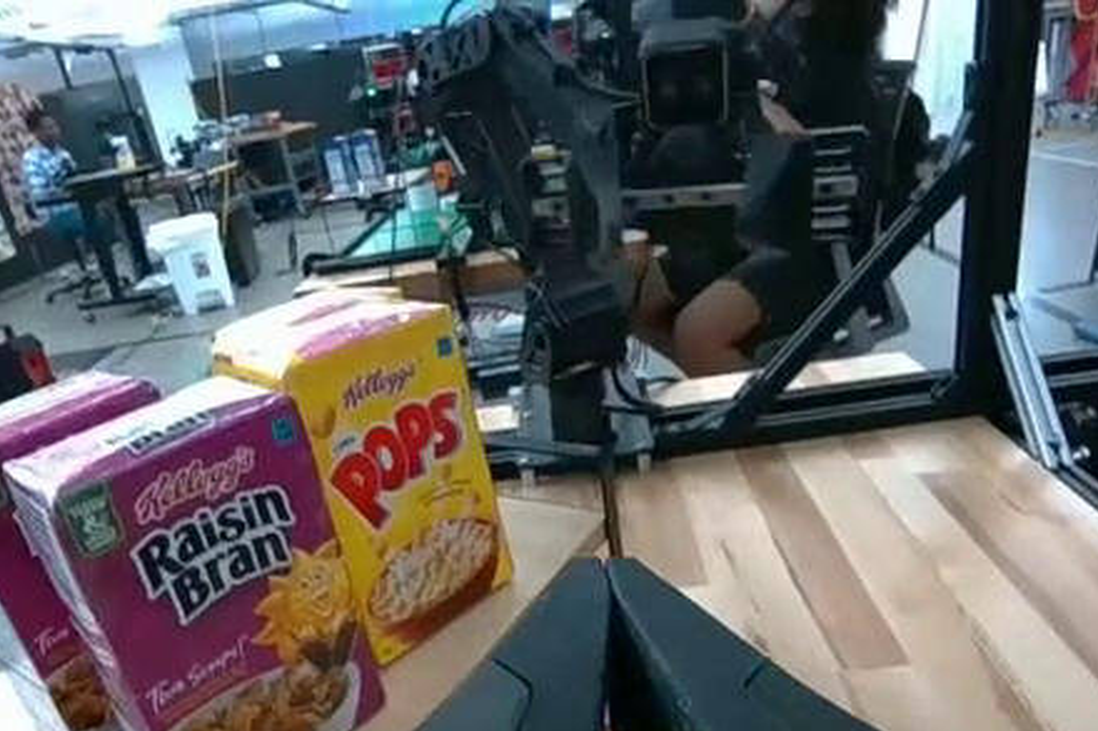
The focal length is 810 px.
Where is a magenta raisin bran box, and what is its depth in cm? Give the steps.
Position in the image: (173, 507)
Edge pixels: (88, 640), (333, 536)
Size in pixels = √((333 − 88)² + (640 − 536)²) = 266 px
True size ≈ 7.4 cm
Depth = focal length × true size ÷ size in pixels = 810 × 7.4 ÷ 266 = 22.5 cm
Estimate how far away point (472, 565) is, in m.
0.34
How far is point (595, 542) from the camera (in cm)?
38.2
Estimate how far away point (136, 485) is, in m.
0.21
